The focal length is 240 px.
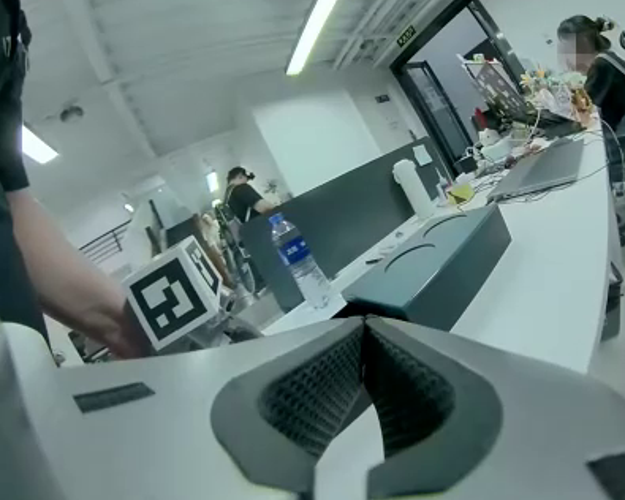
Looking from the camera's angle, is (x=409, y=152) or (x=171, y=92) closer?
(x=409, y=152)

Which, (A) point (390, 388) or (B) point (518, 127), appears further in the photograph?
(B) point (518, 127)

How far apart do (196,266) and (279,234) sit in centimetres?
32.1

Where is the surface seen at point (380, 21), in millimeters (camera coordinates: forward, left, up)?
(1981, -690, 2734)

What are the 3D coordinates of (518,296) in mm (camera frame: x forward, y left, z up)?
(209, -221, -65)

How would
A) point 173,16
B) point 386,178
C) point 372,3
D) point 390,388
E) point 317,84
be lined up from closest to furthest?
point 390,388, point 386,178, point 173,16, point 372,3, point 317,84

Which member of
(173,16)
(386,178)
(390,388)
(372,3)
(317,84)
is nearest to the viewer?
(390,388)

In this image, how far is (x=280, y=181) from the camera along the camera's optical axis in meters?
2.709

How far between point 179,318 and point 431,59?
4.335 metres

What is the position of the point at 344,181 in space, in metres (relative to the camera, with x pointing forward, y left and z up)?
(0.679, -0.089, 0.200)

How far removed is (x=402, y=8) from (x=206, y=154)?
355.0 centimetres

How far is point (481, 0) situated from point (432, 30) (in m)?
0.850

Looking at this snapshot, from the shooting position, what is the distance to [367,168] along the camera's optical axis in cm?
70.5

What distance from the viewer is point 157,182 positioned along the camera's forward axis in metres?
3.705

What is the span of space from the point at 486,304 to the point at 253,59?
3097 millimetres

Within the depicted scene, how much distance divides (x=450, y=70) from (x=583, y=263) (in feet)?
13.144

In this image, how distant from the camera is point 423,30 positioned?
229.0 cm

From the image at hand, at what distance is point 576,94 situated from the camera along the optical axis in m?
0.390

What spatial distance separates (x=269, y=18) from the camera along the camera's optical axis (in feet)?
5.552

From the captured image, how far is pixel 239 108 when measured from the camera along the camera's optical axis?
2.723 m

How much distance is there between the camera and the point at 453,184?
786 mm

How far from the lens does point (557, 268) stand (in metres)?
0.191

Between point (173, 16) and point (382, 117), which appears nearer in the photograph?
point (173, 16)
